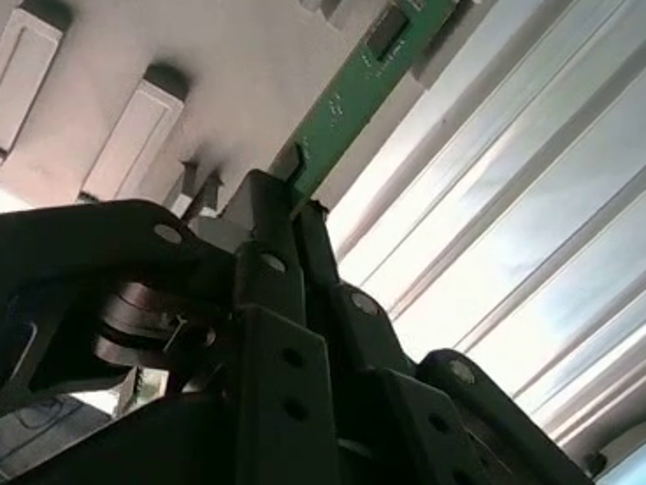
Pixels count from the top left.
Measured from the camera, the point at (176, 271) is 11.5cm away.
The additional distance from the camera to the point at (225, 99), beyond the point at (137, 429), is 17.4cm.
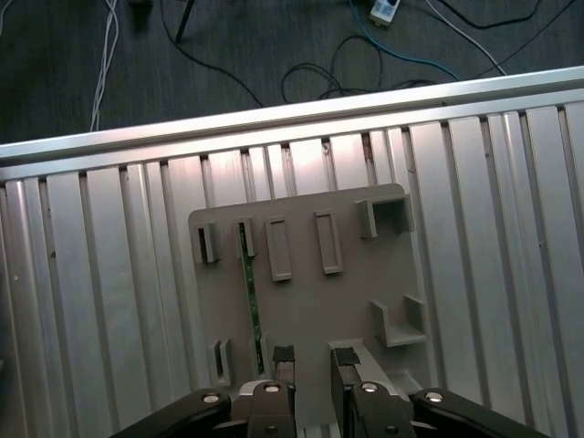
Measured from the camera, the slatted metal bench at (110, 302) is 34.4cm away.
The additional distance from the camera to the point at (226, 67), beyond the grey fixture block at (356, 302), is 84.9cm.
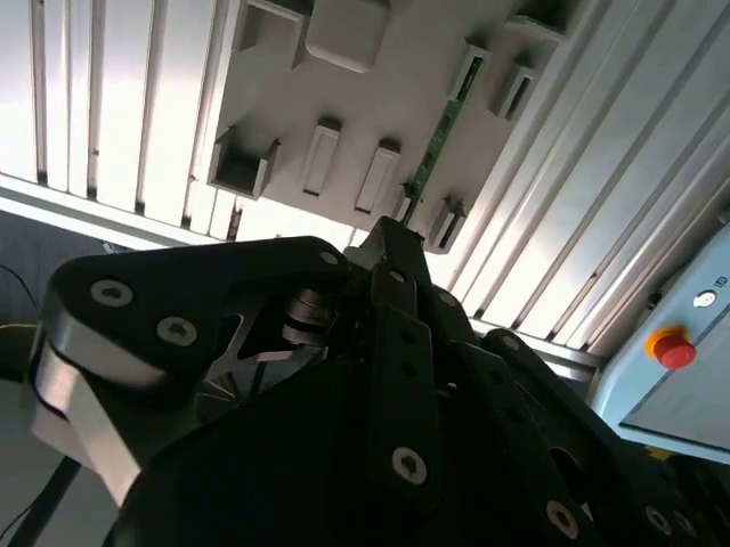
Measured from the camera, the point at (157, 154) is 35.6cm away.
The additional distance from the camera to the point at (560, 313), beyond the fixture block at (376, 91), is 10.9cm.
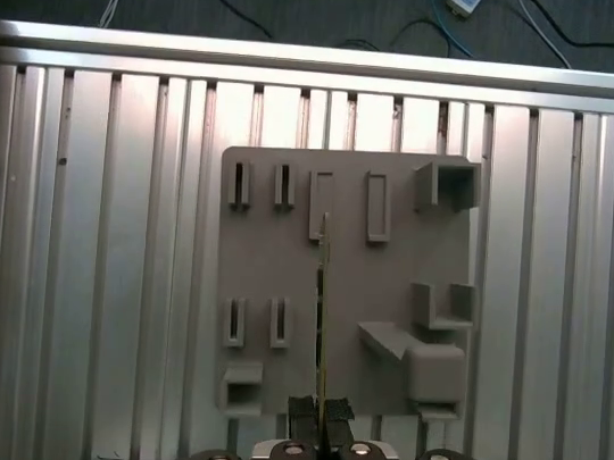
Measured from the camera, the grey fixture block at (268, 261) is 36.7cm away.
